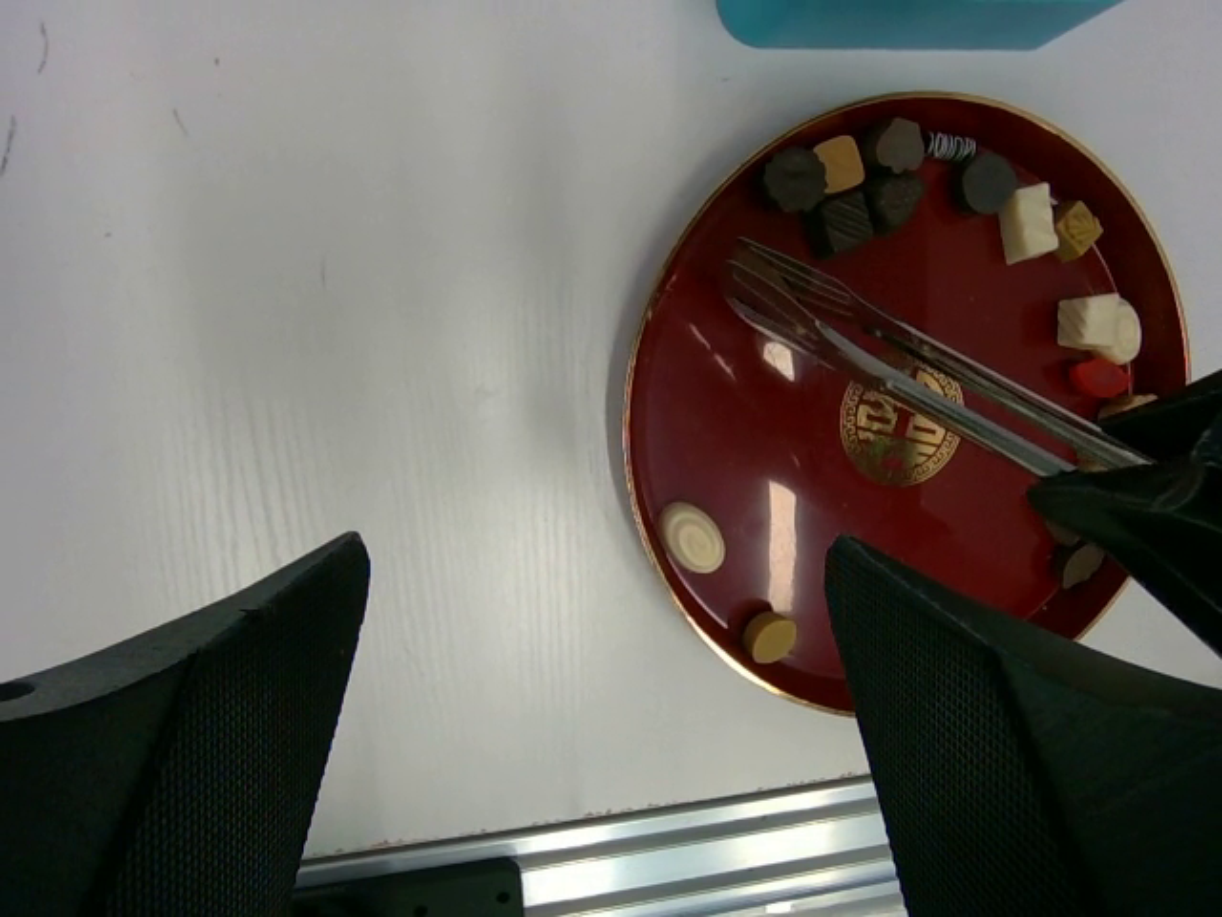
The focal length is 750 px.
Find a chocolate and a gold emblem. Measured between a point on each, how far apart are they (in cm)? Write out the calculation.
Chocolate: pixel (795, 172), depth: about 33.6 cm
Gold emblem: pixel (898, 447), depth: about 38.2 cm
Gap in the image plane: about 13.8 cm
Depth gap = 38.2 - 33.6 = 4.6 cm
Straight-line distance = sqrt(gap in the image plane^2 + depth gap^2) = sqrt(13.8^2 + 4.6^2) = 14.5 cm
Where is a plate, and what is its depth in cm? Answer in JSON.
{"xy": [745, 430], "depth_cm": 36.6}
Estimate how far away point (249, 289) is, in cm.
31.8
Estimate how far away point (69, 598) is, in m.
0.319
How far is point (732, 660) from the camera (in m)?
0.355
